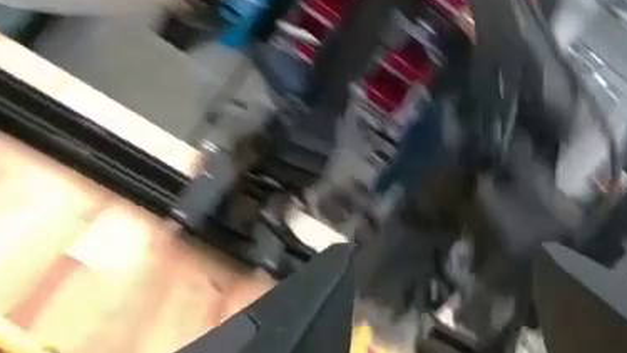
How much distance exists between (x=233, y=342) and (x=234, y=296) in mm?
514

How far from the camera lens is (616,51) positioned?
427.0 cm

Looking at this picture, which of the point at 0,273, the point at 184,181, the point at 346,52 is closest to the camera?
the point at 0,273

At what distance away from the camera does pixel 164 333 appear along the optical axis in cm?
47.9

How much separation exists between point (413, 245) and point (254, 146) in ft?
0.788

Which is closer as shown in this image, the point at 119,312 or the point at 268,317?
the point at 268,317

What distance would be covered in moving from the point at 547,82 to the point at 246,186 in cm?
35.1

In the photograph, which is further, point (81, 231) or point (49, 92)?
point (49, 92)

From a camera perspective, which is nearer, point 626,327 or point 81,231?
point 626,327

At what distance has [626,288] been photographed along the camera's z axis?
76 millimetres

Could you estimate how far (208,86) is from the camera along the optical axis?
3.379m

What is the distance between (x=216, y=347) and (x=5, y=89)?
63.6 centimetres

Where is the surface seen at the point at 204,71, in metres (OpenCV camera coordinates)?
(-0.658, -0.655, 3.516)

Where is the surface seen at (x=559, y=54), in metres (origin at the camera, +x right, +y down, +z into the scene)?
(0.172, -0.086, 0.357)

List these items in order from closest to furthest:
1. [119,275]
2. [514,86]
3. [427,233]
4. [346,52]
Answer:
[514,86] < [427,233] < [119,275] < [346,52]

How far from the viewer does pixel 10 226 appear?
48.7cm

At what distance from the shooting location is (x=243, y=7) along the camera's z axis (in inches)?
145.13

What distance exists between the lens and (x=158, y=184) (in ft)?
2.062

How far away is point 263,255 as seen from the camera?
622mm

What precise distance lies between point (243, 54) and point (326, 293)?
12.428ft

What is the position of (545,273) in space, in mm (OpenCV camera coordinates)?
(43, 18, 94)

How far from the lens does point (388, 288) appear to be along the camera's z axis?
15.30 inches
